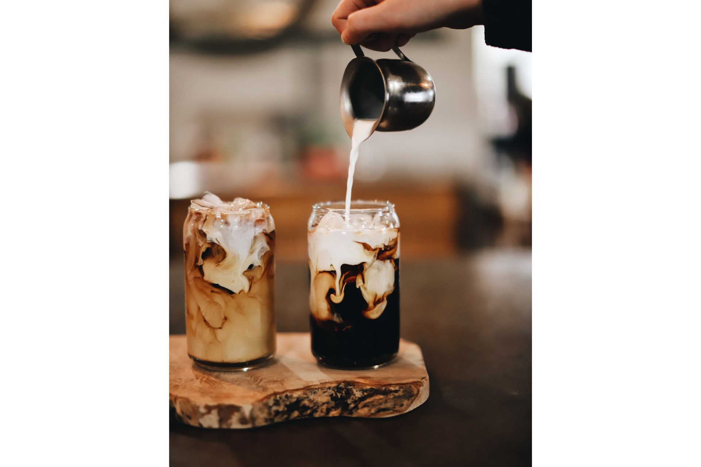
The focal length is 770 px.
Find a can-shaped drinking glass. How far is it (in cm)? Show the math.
Pixel: (229, 283)
Edges: (228, 201), (232, 370)
Size in pixels = √((232 - 228)² + (370 - 201)²) = 169 px
True size ≈ 12.7 cm
Distance = focal length · true size / size in pixels = 770 · 12.7 / 169 = 57.9 cm
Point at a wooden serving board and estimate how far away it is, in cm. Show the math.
Pixel: (292, 387)
Edges: (170, 391), (427, 383)
Size in pixels = √((427 - 170)² + (391 - 383)²) = 257 px
True size ≈ 18.4 cm
Distance = focal length · true size / size in pixels = 770 · 18.4 / 257 = 55.1 cm
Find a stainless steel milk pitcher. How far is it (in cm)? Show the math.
Pixel: (385, 92)
Edges: (341, 87), (435, 98)
Size in pixels = √((435 - 341)² + (98 - 87)²) = 95 px
True size ≈ 7.7 cm
Distance = focal length · true size / size in pixels = 770 · 7.7 / 95 = 62.4 cm
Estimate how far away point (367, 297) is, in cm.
58.4
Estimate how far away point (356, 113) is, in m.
0.651
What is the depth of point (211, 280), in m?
0.576
